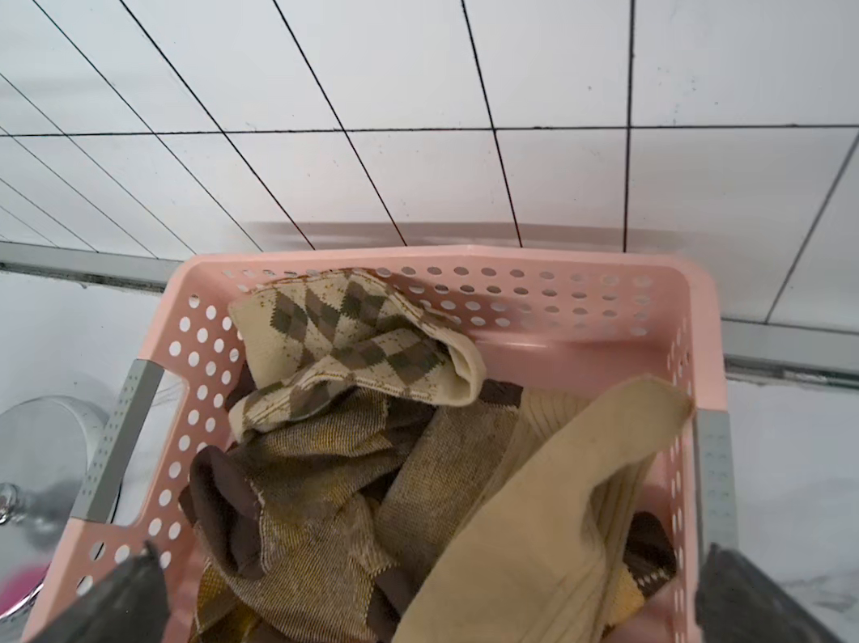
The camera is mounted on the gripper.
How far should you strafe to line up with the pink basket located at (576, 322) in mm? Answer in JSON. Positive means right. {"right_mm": 77}
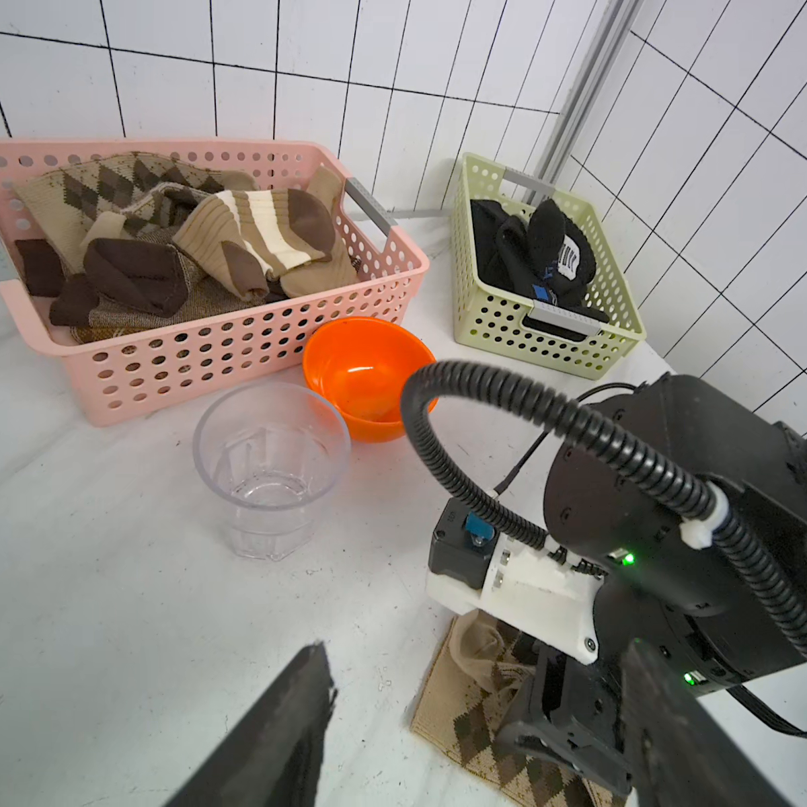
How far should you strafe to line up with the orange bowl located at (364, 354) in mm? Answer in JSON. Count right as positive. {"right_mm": -84}
